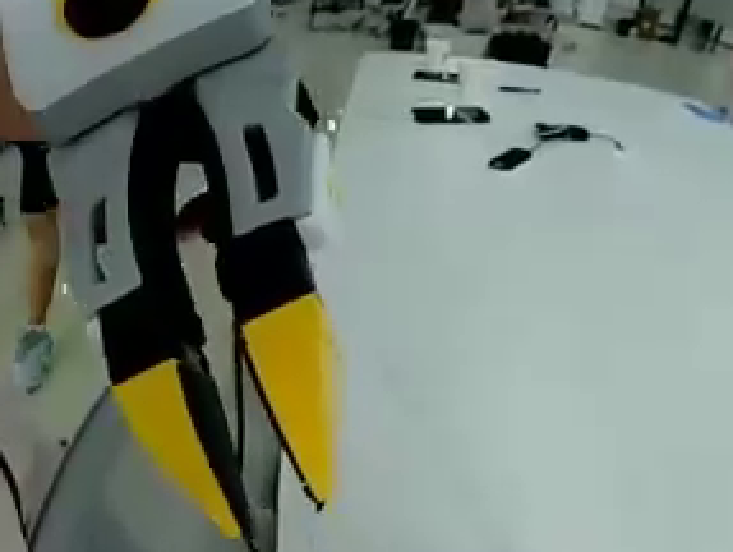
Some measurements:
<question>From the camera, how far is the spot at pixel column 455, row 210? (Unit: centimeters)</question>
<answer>80.0 cm</answer>
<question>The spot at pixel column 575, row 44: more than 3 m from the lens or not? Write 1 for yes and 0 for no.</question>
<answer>1</answer>
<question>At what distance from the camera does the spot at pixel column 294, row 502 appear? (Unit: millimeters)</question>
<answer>419 mm</answer>
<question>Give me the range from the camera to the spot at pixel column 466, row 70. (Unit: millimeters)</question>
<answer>1351 mm</answer>
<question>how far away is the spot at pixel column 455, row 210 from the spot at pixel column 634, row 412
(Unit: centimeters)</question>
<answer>41.7 cm</answer>
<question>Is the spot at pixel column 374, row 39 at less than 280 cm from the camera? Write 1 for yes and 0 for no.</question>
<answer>0</answer>
